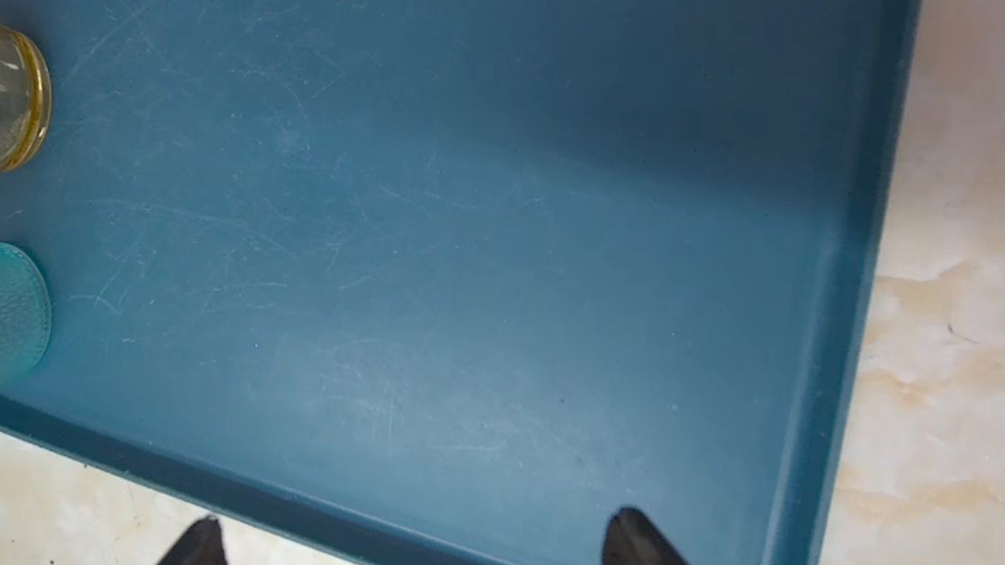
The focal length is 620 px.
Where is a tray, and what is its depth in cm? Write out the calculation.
Location: (467, 10)
Edges: (51, 70), (882, 206)
Size in pixels = √((882 − 51)² + (206 − 70)²) = 842 px
True size ≈ 30.5 cm
Distance = focal length × true size ÷ size in pixels = 620 × 30.5 ÷ 842 = 22.5 cm
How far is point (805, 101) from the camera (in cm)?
18.5
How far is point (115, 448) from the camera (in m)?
0.260
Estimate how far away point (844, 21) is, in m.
0.181
